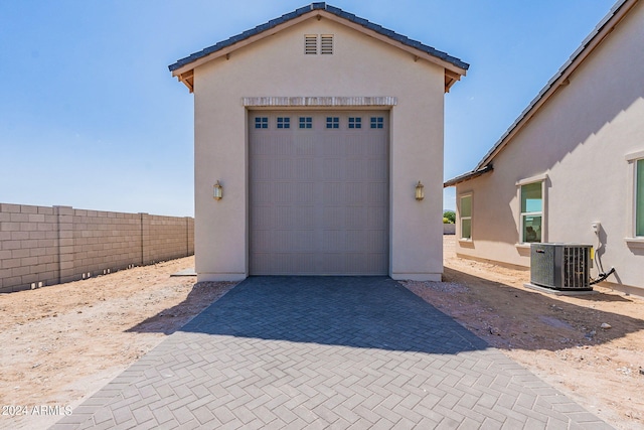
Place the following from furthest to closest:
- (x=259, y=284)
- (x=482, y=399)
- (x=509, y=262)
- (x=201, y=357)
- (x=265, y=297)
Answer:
(x=509, y=262), (x=259, y=284), (x=265, y=297), (x=201, y=357), (x=482, y=399)

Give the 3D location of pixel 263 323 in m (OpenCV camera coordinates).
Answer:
(-0.95, 1.75, 4.55)

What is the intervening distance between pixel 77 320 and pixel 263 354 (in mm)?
3856

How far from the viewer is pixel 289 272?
812 centimetres

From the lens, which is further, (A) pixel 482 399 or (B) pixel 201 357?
(B) pixel 201 357

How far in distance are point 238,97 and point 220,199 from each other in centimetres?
287

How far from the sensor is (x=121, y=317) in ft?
16.8

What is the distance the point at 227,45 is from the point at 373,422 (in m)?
8.60

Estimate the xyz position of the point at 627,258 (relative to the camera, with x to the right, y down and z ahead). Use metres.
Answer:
(7.16, 1.01, 6.64)

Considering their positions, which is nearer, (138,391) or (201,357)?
(138,391)

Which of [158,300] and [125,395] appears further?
[158,300]

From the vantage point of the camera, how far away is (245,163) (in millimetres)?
7746

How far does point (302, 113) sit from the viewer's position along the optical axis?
8094 mm

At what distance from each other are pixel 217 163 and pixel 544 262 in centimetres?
901

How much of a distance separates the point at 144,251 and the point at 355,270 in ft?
29.4

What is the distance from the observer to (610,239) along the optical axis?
700 cm

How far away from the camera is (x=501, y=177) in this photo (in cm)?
1100

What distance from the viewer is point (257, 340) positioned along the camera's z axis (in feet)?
12.8

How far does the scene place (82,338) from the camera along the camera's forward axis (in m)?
4.17

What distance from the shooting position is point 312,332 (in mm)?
4176

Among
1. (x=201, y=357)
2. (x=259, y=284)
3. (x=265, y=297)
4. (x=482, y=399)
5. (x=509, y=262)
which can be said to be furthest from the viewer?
(x=509, y=262)

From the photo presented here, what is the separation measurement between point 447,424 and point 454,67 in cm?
811

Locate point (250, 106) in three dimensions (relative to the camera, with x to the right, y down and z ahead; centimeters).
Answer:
(-198, -300, 780)
